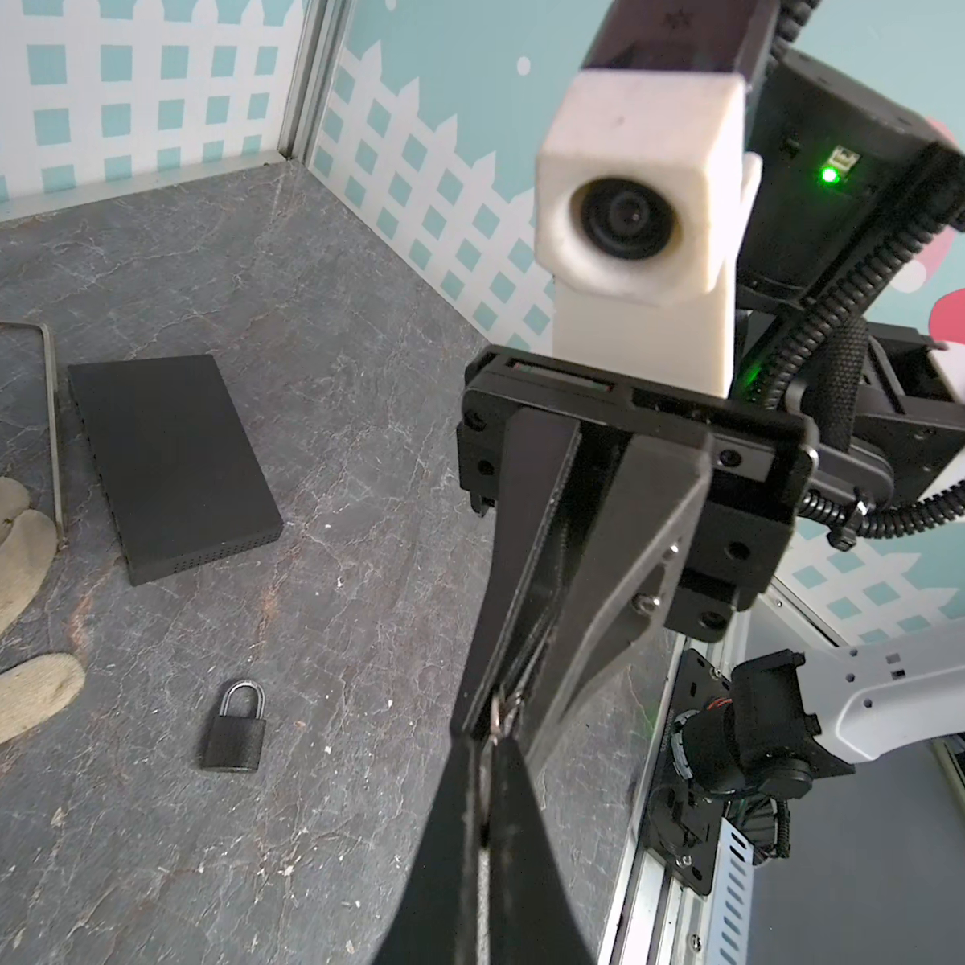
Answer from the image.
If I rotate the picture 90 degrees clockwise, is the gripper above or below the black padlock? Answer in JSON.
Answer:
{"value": "below"}
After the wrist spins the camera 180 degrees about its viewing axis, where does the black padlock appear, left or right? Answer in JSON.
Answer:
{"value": "right"}
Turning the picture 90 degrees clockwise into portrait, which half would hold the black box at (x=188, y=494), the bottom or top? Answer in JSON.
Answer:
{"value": "top"}
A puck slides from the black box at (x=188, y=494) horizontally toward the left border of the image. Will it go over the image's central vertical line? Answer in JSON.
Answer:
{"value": "no"}
